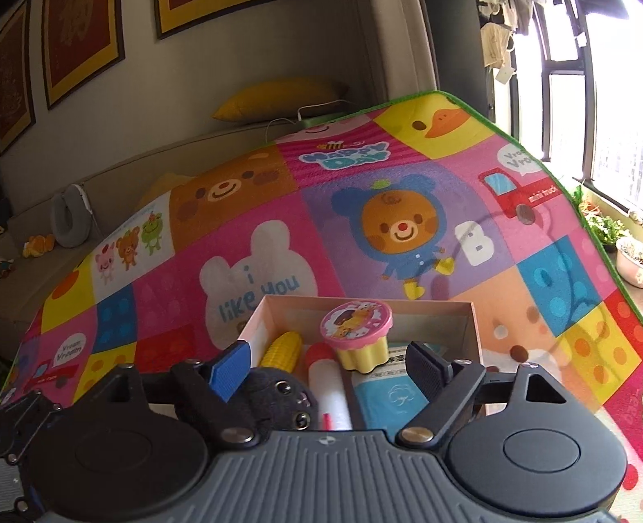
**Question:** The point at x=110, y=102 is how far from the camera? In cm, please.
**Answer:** Depth: 106.0 centimetres.

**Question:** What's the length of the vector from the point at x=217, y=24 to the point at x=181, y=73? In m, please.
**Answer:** ~0.257 metres

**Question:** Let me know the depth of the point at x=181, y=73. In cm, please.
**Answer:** That's 100.4 centimetres.

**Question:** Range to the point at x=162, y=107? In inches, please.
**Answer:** The camera is 42.1 inches from the point at x=162, y=107.

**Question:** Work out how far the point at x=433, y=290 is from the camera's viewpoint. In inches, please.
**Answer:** 12.2 inches or so.

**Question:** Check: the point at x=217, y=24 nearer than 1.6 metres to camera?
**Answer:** yep

